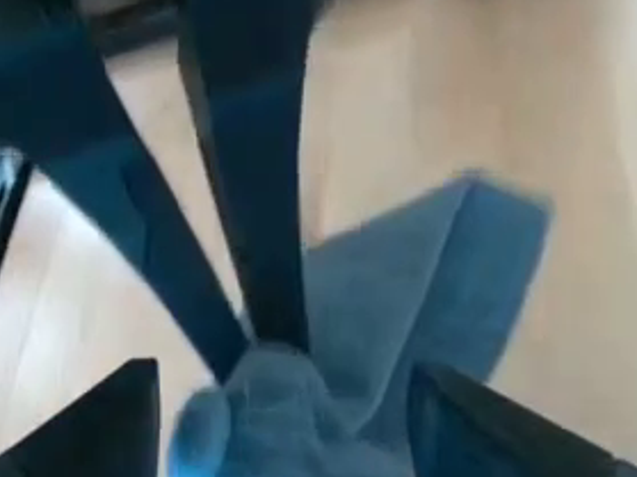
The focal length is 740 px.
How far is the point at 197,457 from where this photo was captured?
0.120 meters

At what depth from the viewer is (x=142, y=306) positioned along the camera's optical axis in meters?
0.417

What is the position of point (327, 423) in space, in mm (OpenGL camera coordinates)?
(1, -33, -134)

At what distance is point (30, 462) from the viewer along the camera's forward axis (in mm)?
69

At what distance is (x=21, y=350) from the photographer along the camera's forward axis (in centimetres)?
43.4

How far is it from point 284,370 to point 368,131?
0.317 m

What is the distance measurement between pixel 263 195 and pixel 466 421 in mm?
48

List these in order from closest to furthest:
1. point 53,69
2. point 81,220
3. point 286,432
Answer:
point 53,69 < point 286,432 < point 81,220

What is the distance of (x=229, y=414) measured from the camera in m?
0.121

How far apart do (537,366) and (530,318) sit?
0.89 inches

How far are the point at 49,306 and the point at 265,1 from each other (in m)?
0.384

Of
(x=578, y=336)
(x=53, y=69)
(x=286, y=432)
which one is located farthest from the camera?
(x=578, y=336)

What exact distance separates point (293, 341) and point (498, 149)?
0.283 metres

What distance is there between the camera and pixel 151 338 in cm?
40.0

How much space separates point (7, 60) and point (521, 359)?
0.269 m

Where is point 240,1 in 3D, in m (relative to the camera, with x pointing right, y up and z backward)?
(-0.011, 0.033, -0.104)

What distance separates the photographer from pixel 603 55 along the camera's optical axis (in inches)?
15.61

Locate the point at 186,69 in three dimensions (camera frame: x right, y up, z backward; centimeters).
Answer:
(-2.0, 2.6, -11.4)

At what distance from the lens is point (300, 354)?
0.414 ft

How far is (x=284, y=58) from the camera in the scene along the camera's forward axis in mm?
112

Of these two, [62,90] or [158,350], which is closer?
[62,90]

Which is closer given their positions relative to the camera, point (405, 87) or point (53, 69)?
point (53, 69)

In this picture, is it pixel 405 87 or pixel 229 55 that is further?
pixel 405 87
